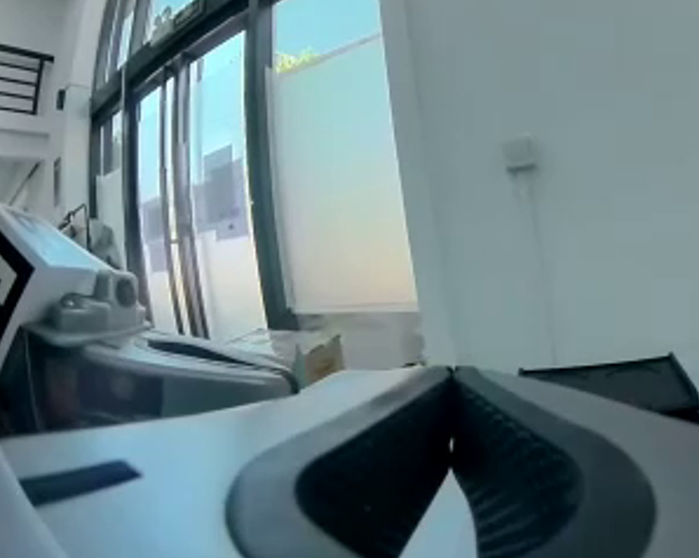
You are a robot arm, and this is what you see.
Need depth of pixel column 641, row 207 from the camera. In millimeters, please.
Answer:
about 657 millimeters
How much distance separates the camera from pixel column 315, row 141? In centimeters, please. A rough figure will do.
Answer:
about 158 centimeters
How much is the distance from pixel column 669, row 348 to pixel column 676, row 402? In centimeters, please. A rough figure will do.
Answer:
about 56 centimeters
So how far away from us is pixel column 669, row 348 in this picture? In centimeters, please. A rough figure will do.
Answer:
about 68 centimeters
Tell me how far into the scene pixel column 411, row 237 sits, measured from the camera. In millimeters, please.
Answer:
about 1024 millimeters
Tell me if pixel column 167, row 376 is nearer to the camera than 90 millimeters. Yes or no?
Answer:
no
